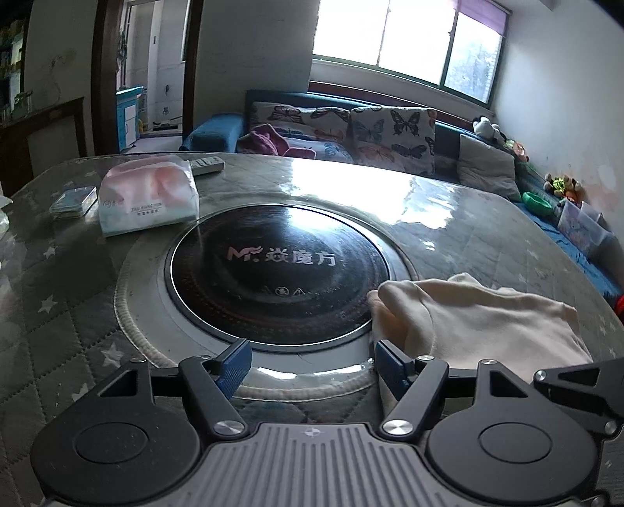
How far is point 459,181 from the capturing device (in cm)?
183.8

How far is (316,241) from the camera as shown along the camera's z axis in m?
0.33

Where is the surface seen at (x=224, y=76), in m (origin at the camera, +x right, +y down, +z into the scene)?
(-0.583, -1.303, 1.497)

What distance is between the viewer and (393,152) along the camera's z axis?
1.70 meters

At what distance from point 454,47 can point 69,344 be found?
3373mm

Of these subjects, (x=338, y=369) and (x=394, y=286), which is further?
(x=394, y=286)

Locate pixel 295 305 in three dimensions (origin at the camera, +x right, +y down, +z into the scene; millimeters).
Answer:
(-16, 26, 248)

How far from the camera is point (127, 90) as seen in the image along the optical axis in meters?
1.97

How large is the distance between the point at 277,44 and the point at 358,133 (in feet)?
2.70

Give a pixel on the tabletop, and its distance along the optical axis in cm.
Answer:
(70, 296), 19.7 cm

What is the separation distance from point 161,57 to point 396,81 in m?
3.12

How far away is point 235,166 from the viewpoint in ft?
1.58

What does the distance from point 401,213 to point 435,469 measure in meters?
0.41

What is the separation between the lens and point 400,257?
1.070 ft

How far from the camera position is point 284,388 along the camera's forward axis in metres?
0.18

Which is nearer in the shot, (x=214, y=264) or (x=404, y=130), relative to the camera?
(x=214, y=264)

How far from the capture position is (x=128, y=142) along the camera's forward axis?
2.42 m

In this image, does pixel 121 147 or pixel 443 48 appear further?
pixel 121 147
